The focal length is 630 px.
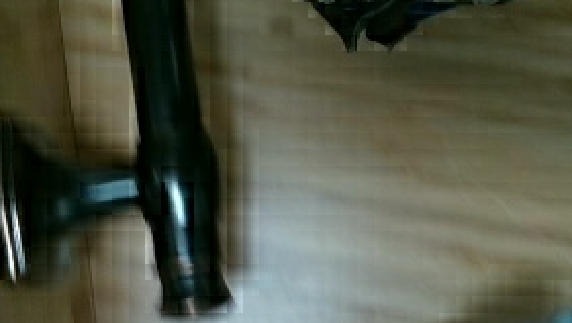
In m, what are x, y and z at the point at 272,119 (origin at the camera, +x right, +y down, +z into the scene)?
(-0.006, -0.018, 0.263)

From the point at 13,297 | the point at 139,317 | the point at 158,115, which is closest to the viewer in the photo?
the point at 13,297

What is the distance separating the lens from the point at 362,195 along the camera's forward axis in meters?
0.259

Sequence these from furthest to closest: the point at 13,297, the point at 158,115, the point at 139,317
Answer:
the point at 139,317 > the point at 158,115 > the point at 13,297

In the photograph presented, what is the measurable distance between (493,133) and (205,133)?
12.4 cm

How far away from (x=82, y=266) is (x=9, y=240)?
74 mm

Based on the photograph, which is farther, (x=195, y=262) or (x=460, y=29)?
(x=460, y=29)

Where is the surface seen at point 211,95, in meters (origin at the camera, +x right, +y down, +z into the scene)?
(-0.031, -0.028, 0.264)

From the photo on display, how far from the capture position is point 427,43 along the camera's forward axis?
0.268 m

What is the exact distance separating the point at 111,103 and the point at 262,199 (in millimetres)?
75

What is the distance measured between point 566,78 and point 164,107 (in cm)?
16.7

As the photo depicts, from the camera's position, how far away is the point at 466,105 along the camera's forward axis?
10.41 inches

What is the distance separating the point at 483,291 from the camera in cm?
25.3

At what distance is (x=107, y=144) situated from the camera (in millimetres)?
259

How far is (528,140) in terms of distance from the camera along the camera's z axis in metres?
0.262

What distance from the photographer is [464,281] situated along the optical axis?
0.833 feet

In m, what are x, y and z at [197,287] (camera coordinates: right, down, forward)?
(-0.027, 0.039, 0.193)

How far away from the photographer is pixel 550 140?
0.860 feet

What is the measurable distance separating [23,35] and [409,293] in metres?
0.176

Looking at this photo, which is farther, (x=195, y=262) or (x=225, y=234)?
(x=225, y=234)

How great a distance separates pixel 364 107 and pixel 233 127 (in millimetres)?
55

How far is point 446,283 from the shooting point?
254mm

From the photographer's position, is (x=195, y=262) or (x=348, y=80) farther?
(x=348, y=80)
